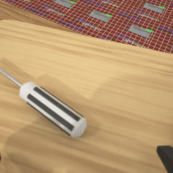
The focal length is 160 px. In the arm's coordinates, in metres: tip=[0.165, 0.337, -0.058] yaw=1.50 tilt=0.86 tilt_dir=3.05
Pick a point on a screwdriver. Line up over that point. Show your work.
Screwdriver: at (49, 106)
Spot straight below the gripper: (78, 154)
Error right in the picture ~ -0.018 m
Error up in the picture ~ 0.026 m
Picture right, in the arm's axes = (cos(yaw), sin(yaw)) = (cos(1.50), sin(1.50)) = (0.071, 0.997)
Picture up, in the arm's axes = (-sin(yaw), cos(yaw)) = (-0.997, 0.071)
Move = error right * picture right + error up * picture up = -0.018 * (0.071, 0.997) + 0.026 * (-0.997, 0.071) = (-0.027, -0.016) m
Goal = tip + move = (0.165, 0.337) + (-0.027, -0.016) = (0.138, 0.321) m
Distance to move = sqrt((-0.027)**2 + (-0.016)**2) = 0.031 m
Lined up before moving (within 0.02 m)? 0.031 >= 0.02, so no
